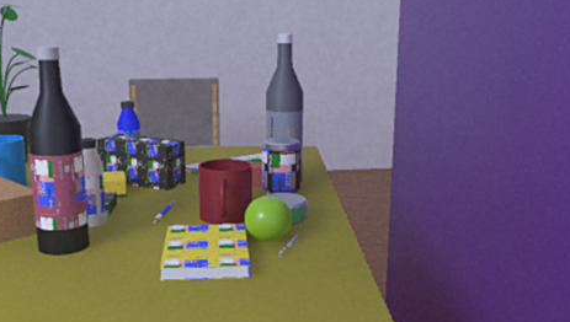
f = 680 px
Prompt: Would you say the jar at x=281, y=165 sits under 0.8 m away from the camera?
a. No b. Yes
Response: a.

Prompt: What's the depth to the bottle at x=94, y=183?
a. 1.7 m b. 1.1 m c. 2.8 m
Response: b.

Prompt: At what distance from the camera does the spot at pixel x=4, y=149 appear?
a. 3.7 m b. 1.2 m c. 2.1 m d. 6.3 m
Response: b.

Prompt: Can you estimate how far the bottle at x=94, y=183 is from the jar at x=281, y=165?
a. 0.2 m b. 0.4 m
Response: b.

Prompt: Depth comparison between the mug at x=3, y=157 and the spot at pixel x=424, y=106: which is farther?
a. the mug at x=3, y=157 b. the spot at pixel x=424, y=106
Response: b.

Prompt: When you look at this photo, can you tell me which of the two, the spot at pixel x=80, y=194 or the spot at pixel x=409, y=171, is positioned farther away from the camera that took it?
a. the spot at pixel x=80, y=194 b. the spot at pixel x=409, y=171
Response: b.

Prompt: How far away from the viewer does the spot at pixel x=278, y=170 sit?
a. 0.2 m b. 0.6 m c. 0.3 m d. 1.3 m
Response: d.

